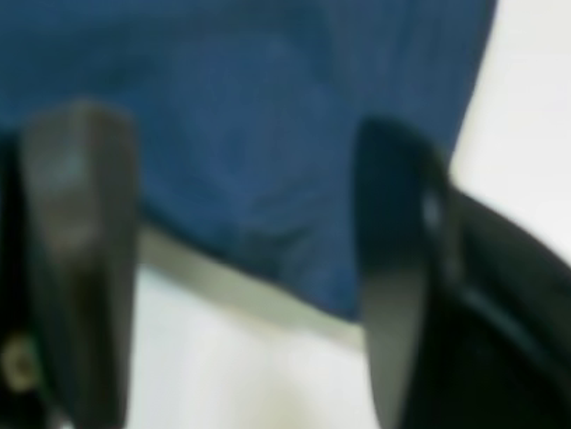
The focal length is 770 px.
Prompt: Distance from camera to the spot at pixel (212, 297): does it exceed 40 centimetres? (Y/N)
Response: N.

